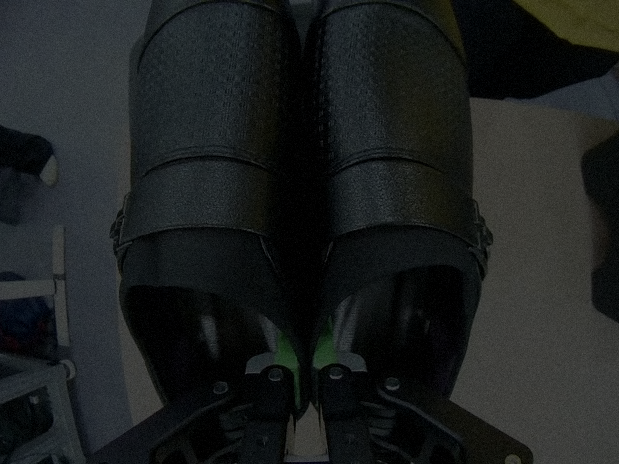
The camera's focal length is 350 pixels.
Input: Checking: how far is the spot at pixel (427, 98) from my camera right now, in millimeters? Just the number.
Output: 116
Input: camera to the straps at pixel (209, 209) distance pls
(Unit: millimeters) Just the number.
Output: 103
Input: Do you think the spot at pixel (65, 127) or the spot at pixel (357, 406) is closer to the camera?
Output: spot at pixel (357, 406)
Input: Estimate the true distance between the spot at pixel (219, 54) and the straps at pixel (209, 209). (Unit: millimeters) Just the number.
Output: 59
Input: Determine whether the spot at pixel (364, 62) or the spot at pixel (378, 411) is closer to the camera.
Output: spot at pixel (378, 411)
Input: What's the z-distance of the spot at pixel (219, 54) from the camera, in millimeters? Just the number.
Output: 112
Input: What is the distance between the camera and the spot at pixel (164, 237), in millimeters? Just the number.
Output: 100
